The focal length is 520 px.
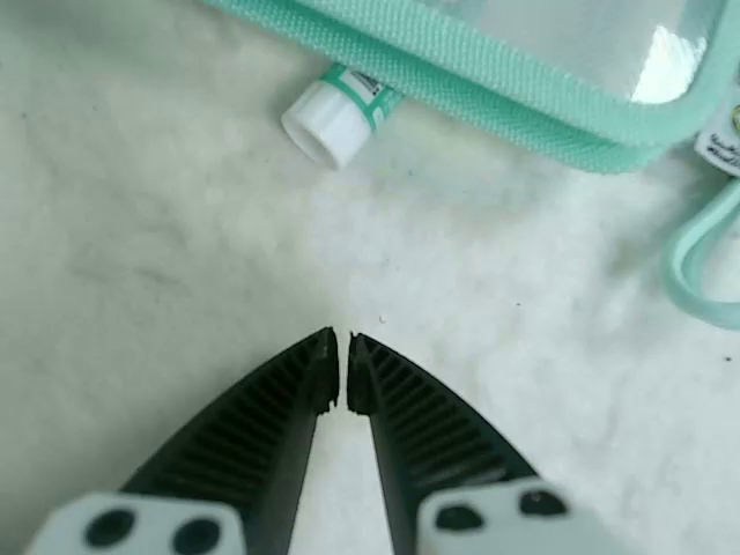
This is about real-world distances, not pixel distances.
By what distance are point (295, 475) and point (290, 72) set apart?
109 mm

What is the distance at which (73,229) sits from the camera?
5.51 inches

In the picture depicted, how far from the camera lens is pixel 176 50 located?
0.482ft

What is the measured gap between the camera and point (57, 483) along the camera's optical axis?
13.4 centimetres

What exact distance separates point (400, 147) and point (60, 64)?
9.6 centimetres

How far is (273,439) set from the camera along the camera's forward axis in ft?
0.315

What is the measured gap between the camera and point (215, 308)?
0.142m

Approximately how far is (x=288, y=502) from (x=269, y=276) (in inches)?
2.51

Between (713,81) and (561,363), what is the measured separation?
0.081 meters

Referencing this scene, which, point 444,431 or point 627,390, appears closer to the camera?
point 444,431

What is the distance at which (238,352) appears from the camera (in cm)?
14.2

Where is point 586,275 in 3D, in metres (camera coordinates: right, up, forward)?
(0.060, 0.001, 0.155)

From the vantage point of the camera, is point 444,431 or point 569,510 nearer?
point 569,510

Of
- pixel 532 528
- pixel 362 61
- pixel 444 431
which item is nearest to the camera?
pixel 532 528

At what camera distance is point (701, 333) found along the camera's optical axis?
0.158 metres

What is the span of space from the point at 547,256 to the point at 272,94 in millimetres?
92

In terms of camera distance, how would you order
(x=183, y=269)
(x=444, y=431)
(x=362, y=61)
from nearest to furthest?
(x=444, y=431) < (x=362, y=61) < (x=183, y=269)

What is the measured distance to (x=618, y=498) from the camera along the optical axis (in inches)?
5.95

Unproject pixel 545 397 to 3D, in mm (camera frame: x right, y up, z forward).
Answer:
(47, -34, 151)

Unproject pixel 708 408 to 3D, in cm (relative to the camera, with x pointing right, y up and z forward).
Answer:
(9.7, -3.9, 15.6)

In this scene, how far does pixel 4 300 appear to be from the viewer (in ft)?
0.447

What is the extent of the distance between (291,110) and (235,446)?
0.272 feet

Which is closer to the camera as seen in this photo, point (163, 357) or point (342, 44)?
point (342, 44)
